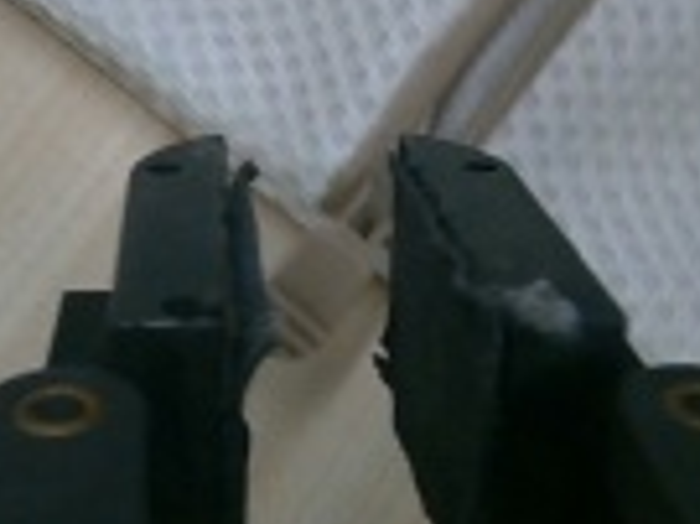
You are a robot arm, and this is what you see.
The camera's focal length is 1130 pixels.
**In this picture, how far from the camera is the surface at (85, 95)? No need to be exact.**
149 mm

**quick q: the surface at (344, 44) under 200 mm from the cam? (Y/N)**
Y

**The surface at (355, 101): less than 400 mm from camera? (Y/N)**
Y

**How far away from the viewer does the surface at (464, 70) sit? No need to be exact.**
161 mm

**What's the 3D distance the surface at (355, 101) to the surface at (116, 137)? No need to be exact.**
32 mm

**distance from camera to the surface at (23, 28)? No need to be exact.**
151 mm

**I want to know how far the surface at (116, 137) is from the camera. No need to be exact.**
148 mm

